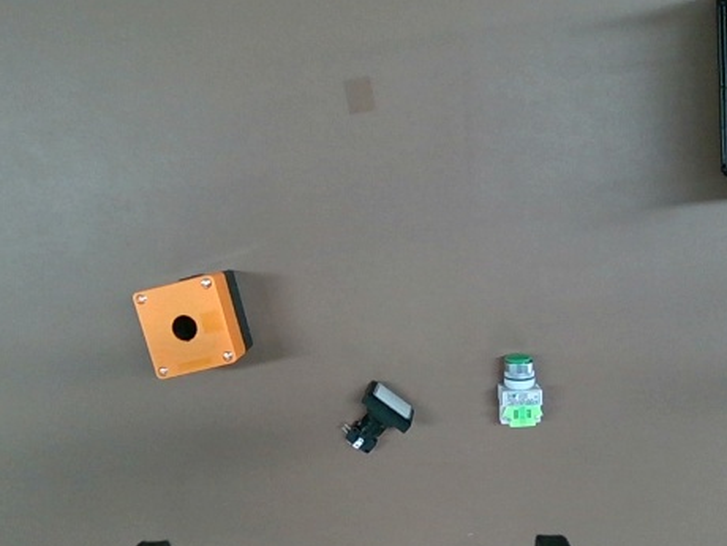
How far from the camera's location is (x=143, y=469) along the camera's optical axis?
0.604m

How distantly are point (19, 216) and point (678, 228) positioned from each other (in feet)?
1.998

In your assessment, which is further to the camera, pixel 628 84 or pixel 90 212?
pixel 90 212

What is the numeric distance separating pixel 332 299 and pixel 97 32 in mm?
313

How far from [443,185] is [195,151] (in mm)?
227

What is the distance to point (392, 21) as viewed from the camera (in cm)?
55.1

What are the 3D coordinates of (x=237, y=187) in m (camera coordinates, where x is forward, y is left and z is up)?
(0.572, 0.114, 0.077)

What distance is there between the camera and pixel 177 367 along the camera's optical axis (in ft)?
1.722

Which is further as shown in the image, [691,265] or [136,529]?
[136,529]

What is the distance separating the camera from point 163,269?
1.915ft

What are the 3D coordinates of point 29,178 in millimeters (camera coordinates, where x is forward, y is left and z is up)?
(583, 306, 86)

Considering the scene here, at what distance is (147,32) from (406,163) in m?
0.255

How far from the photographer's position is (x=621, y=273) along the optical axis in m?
0.558

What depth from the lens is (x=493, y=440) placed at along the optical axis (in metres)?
0.580

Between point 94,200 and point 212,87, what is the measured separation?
0.151m

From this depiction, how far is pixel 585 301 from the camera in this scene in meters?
0.562

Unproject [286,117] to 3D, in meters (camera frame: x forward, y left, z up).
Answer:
(0.564, 0.068, 0.138)

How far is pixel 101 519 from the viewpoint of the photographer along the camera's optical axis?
612 millimetres

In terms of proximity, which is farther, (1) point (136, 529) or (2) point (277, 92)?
(1) point (136, 529)

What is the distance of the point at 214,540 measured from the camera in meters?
0.607

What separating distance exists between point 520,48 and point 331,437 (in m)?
0.398
